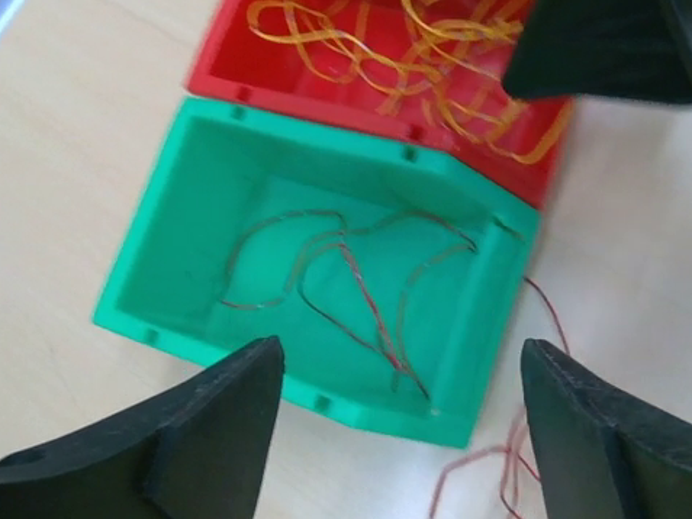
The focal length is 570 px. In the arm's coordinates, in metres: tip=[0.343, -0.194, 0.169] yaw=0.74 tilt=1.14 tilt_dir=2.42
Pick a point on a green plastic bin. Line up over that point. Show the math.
Green plastic bin: at (240, 168)
Spot straight below the gripper: (475, 379)
Error right in the image ≈ -0.128 m
Error up in the image ≈ 0.119 m
Image right, in the arm's axes = (cos(yaw), sin(yaw)) = (cos(0.74), sin(0.74)) = (0.738, 0.674)
Image up, in the arm's axes = (-sin(yaw), cos(yaw)) = (-0.674, 0.738)
Move = error right · image right + error up · image up = -0.128 · (0.738, 0.674) + 0.119 · (-0.674, 0.738) = (-0.175, 0.002) m
Target = tip + move = (0.343, -0.194) + (-0.175, 0.002) = (0.168, -0.192) m
Length of the move = √((-0.175)² + 0.002²) = 0.175 m
Lined up already (within 0.02 m)? 0.175 ≥ 0.02, so no
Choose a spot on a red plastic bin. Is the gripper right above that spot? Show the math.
Red plastic bin: at (242, 68)
Spot straight below the gripper: (475, 379)
Error right in the image ≈ -0.110 m
Error up in the image ≈ 0.160 m
Image right, in the arm's axes = (cos(yaw), sin(yaw)) = (cos(0.74), sin(0.74)) = (0.738, 0.674)
Image up, in the arm's axes = (-sin(yaw), cos(yaw)) = (-0.674, 0.738)
Move = error right · image right + error up · image up = -0.110 · (0.738, 0.674) + 0.160 · (-0.674, 0.738) = (-0.189, 0.044) m
Target = tip + move = (0.343, -0.194) + (-0.189, 0.044) = (0.154, -0.150) m
Length of the move = √((-0.189)² + 0.044²) = 0.194 m
Lined up (within 0.02 m)? 0.194 ≥ 0.02, so no
